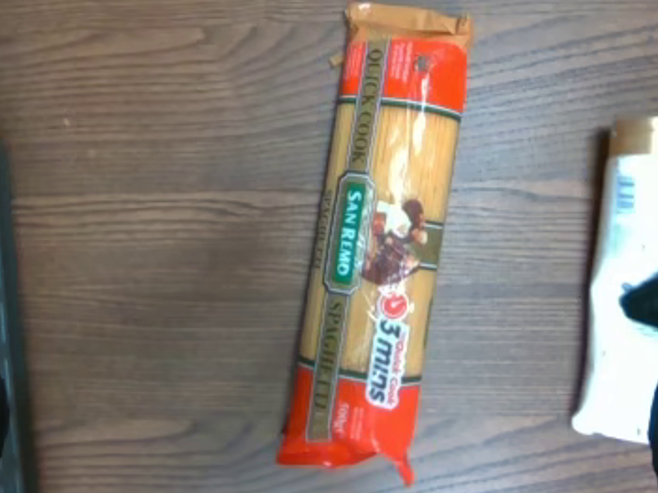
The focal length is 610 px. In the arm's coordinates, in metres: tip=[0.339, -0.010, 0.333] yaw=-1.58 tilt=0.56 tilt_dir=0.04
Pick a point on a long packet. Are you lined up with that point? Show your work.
Long packet: pixel (373, 276)
Spot straight below the gripper: (331, 276)
Gap right in the image ~ 0.028 m
Gap up in the image ~ 0.001 m
Image right, in the arm's axes = (cos(yaw), sin(yaw)) = (cos(-1.58), sin(-1.58)) = (-0.009, -1.000)
Image up, in the arm's axes = (-sin(yaw), cos(yaw)) = (1.000, -0.009)
Move = gap right * image right + gap up * image up = 0.028 * (-0.009, -1.000) + 0.001 * (1.000, -0.009) = (0.001, -0.028) m
New position = tip + move = (0.339, -0.010) + (0.001, -0.028) = (0.340, -0.038) m
Distance to move = sqrt(0.001**2 + (-0.028)**2) = 0.028 m
Lined up (within 0.02 m)? 0.028 >= 0.02, so no
